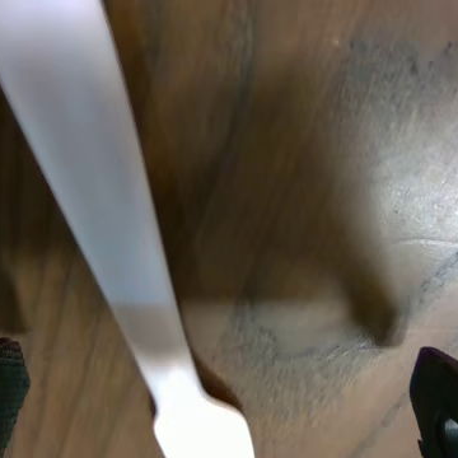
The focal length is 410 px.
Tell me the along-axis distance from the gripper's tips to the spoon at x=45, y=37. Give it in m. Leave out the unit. 0.008
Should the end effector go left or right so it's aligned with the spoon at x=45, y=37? left
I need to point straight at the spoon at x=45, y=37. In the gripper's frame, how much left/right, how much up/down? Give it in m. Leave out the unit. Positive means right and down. [-0.030, -0.071]
